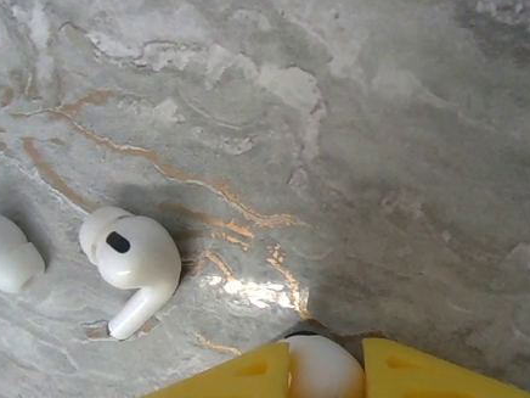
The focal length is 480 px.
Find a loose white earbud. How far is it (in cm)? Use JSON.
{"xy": [131, 257], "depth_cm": 9.2}
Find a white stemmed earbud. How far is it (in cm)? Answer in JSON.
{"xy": [322, 379], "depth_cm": 8.6}
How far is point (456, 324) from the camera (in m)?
0.087
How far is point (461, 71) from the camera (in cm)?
7.7
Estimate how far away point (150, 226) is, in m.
0.096
